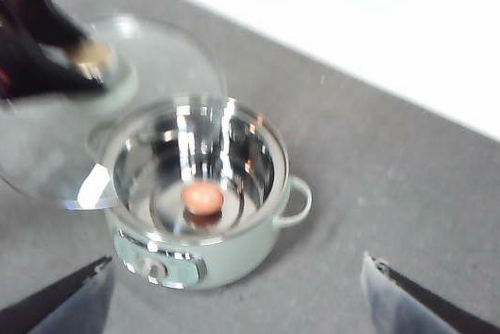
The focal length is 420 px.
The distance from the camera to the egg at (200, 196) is 56 centimeters.
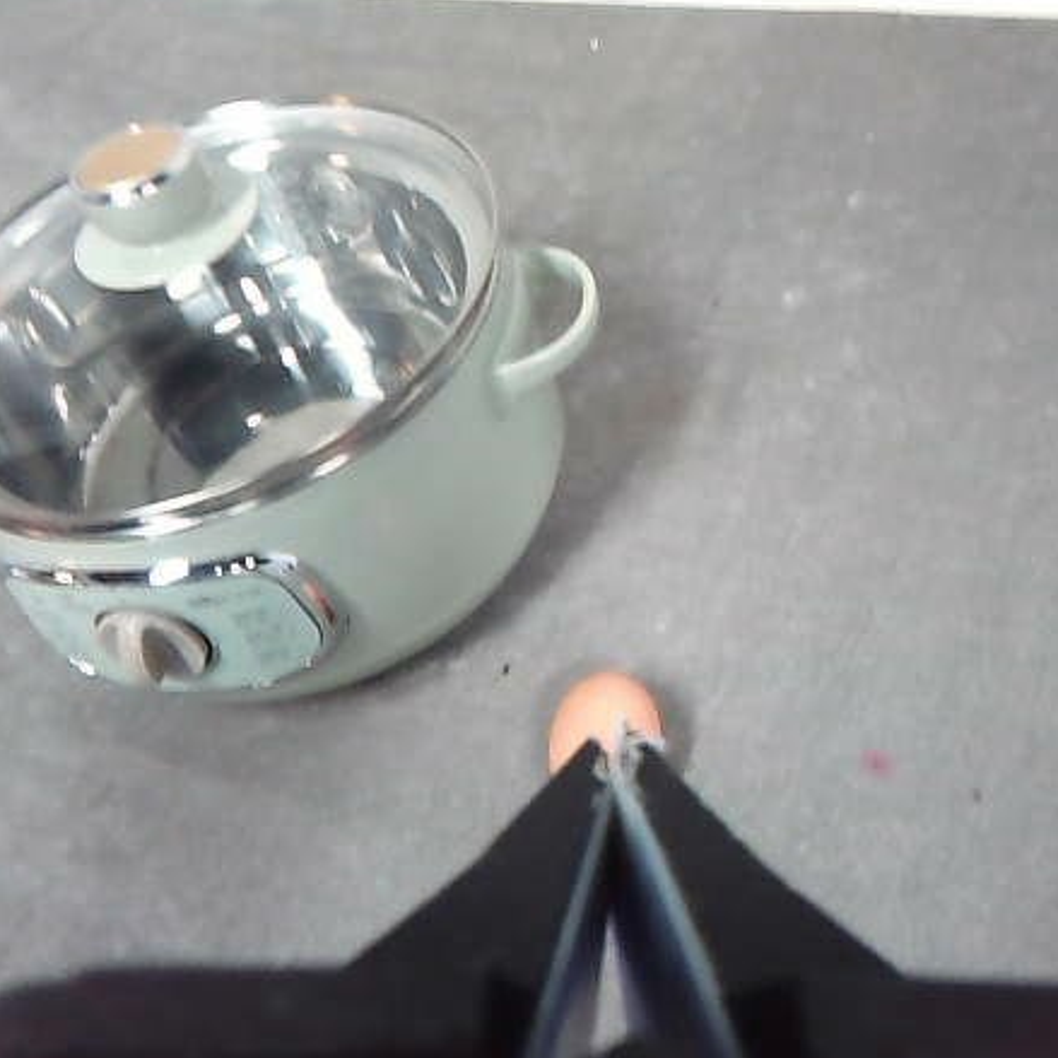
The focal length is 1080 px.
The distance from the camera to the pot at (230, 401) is 53 centimeters.
